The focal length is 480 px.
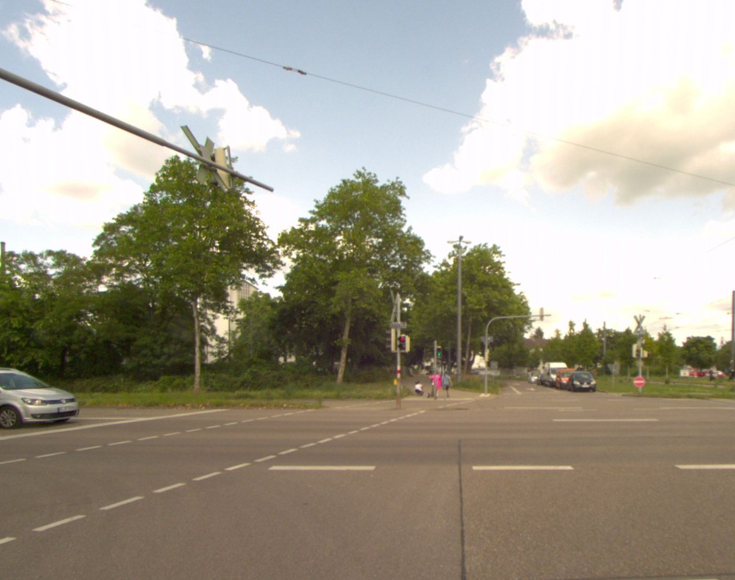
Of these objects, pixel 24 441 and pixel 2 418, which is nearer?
pixel 24 441

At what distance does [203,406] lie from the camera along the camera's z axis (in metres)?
18.6

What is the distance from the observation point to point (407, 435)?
11300 millimetres

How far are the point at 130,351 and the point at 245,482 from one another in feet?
114

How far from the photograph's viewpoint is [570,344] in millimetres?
52568

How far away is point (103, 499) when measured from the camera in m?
6.27

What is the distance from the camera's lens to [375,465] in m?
7.82

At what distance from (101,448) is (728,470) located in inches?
474

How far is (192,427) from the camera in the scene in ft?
44.5

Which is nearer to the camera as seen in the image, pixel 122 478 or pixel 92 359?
pixel 122 478

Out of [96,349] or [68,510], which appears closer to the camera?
[68,510]

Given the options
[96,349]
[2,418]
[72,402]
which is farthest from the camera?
[96,349]

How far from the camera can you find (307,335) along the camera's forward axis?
3756cm

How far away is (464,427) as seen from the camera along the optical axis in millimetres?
12515

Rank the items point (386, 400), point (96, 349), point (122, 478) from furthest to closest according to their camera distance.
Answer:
point (96, 349)
point (386, 400)
point (122, 478)

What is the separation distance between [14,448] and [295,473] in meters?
7.40

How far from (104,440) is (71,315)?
26.3m

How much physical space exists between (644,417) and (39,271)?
128ft

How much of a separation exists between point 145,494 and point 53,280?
33.5m

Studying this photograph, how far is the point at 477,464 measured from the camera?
25.0ft

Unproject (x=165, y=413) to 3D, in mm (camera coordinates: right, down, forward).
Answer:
(-7449, 4644, 18192)

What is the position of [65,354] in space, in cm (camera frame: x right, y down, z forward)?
(-2105, 481, 3609)

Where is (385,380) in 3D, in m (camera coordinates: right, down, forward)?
(1.79, 8.02, 41.50)
